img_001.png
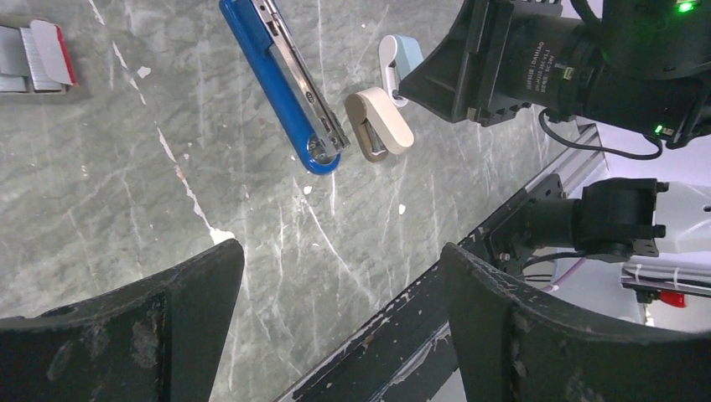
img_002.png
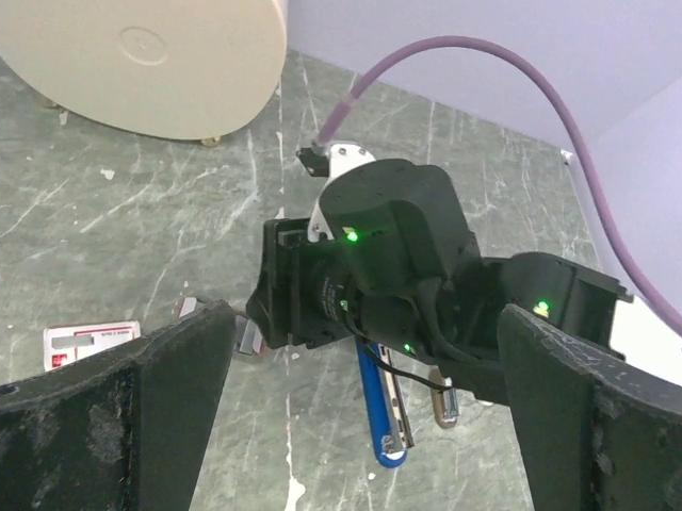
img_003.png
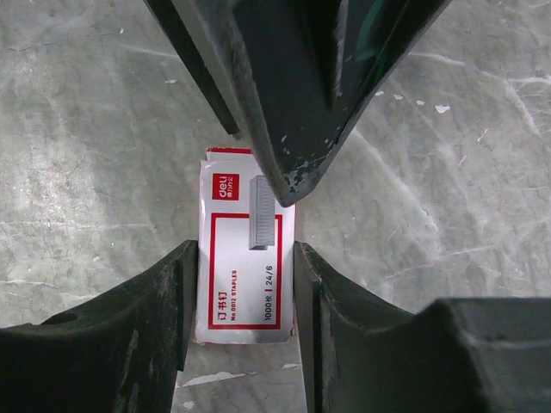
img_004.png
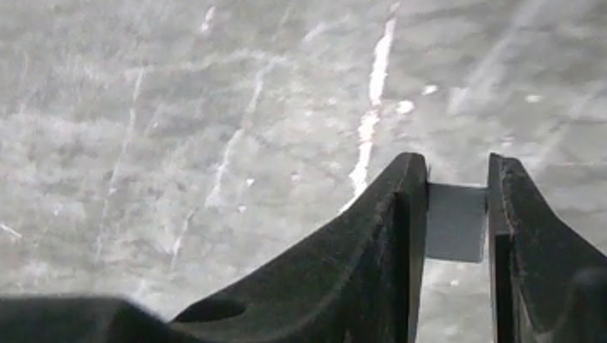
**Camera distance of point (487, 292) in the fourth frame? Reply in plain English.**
The range from the camera to point (487, 292) in the fourth frame is 23.0 centimetres.

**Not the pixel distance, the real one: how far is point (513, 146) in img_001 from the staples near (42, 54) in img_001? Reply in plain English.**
The distance separating point (513, 146) in img_001 and the staples near (42, 54) in img_001 is roughly 48.6 centimetres.

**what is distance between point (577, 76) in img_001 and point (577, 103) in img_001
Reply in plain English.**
Going straight from point (577, 76) in img_001 to point (577, 103) in img_001 covers 1.7 centimetres.

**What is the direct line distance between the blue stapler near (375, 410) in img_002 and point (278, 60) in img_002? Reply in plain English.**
In the real scene, the blue stapler near (375, 410) in img_002 and point (278, 60) in img_002 are separated by 35.2 centimetres, point to point.

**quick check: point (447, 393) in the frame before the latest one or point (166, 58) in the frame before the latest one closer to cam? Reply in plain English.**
Comparing how far point (447, 393) in the frame before the latest one and point (166, 58) in the frame before the latest one are from the camera, the nearer is point (447, 393) in the frame before the latest one.

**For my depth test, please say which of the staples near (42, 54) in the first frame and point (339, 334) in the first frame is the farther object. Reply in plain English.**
Of the pair the staples near (42, 54) in the first frame and point (339, 334) in the first frame, the one farther out is point (339, 334) in the first frame.

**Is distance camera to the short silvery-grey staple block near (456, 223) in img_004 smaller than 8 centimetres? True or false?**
false

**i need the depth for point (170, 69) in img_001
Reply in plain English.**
The depth at point (170, 69) in img_001 is 24.7 centimetres.

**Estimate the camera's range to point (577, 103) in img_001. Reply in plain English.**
Looking through the camera, point (577, 103) in img_001 is about 22.5 centimetres away.

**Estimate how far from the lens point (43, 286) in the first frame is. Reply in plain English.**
From where the picture was taken, point (43, 286) in the first frame is about 20.3 centimetres away.

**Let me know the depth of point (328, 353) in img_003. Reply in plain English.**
The image puts point (328, 353) in img_003 at a depth of 6.7 centimetres.

